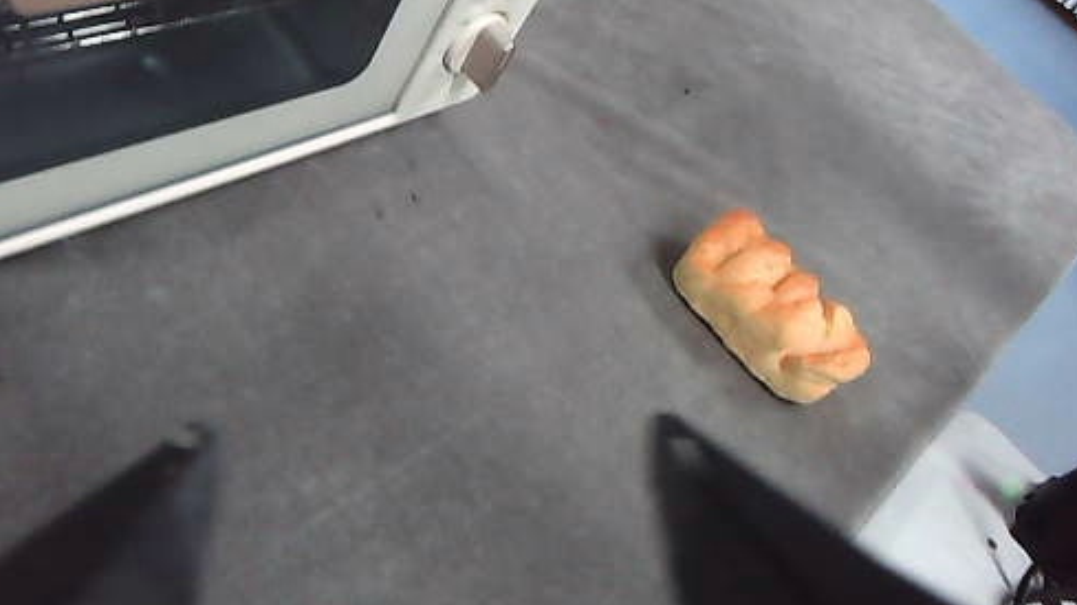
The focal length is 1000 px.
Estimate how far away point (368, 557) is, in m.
0.390
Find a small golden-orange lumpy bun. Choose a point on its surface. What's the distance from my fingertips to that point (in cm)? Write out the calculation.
Where the fingertips would meet: pixel (445, 448), depth ~ 12.3 cm
Small golden-orange lumpy bun: pixel (769, 304), depth ~ 51.4 cm
Forward = object depth - fingertip depth = 51.4 - 12.3 = 39.1 cm
Right of the fingertips ~ 16.9 cm
Down from the fingertips ~ 2.0 cm
Straight-line distance = sqrt(forward**2 + right**2 + down**2) = sqrt(39.1**2 + 16.9**2 + 2.0**2) = 42.6 cm
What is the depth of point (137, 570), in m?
0.094
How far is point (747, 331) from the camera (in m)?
0.518
